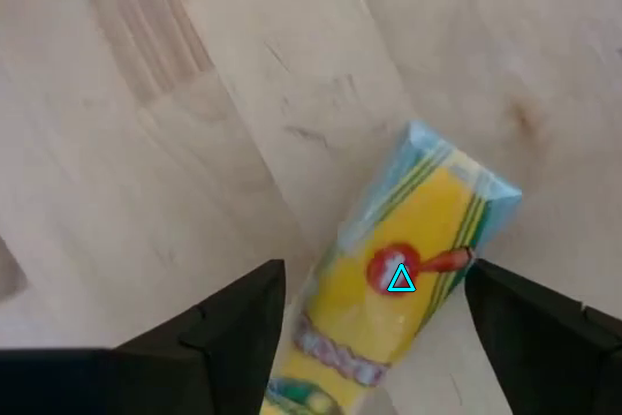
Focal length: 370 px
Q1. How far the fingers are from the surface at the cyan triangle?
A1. about 0.8 inches

